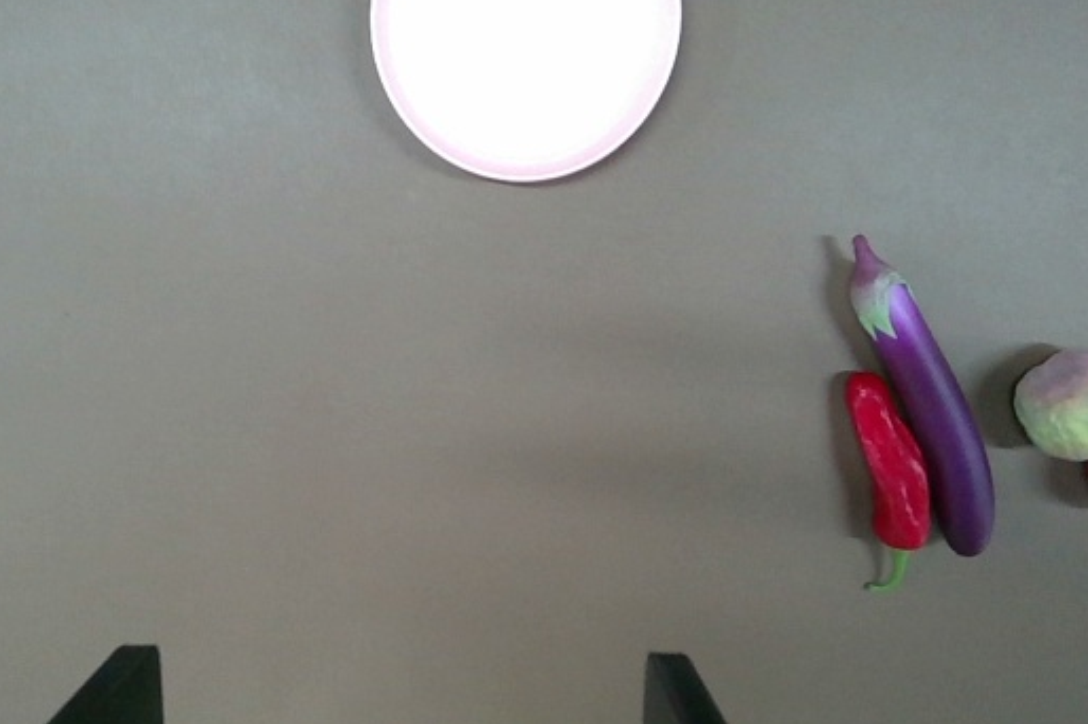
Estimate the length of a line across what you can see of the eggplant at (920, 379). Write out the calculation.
Real span ≈ 24.1 cm
Opposite edges: (865, 237), (986, 547)
Span in the image = sqrt((986 - 865)^2 + (547 - 237)^2) = 333 px
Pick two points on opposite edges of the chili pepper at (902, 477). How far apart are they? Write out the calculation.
Real span ≈ 3.8 cm
Opposite edges: (872, 481), (928, 475)
Span in the image = sqrt((928 - 872)^2 + (481 - 475)^2) = 56 px
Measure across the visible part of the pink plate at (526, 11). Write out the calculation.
Real span ≈ 19.8 cm
Opposite edges: (371, 27), (680, 27)
Span in the image = 680 - 371 = 309 px
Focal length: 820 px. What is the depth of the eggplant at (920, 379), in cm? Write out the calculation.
Distance from the camera = focal length * real span / span in the image = 820 * 24.1 / 333 = 59.3 cm
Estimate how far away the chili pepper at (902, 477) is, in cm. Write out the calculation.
Distance from the camera = focal length * real span / span in the image = 820 * 3.8 / 56 = 55.6 cm
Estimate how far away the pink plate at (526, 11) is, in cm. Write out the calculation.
Distance from the camera = focal length * real span / span in the image = 820 * 19.8 / 309 = 52.5 cm
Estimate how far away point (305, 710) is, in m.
0.669
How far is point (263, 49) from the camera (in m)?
0.551
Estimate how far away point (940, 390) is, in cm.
56.0
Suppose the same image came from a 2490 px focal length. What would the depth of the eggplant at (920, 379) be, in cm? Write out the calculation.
Distance from the camera = focal length * real span / span in the image = 2490 * 24.1 / 333 = 180.2 cm
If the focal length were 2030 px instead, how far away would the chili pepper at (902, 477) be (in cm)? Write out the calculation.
Distance from the camera = focal length * real span / span in the image = 2030 * 3.8 / 56 = 137.8 cm
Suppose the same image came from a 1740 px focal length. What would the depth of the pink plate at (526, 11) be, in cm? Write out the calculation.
Distance from the camera = focal length * real span / span in the image = 1740 * 19.8 / 309 = 111.5 cm
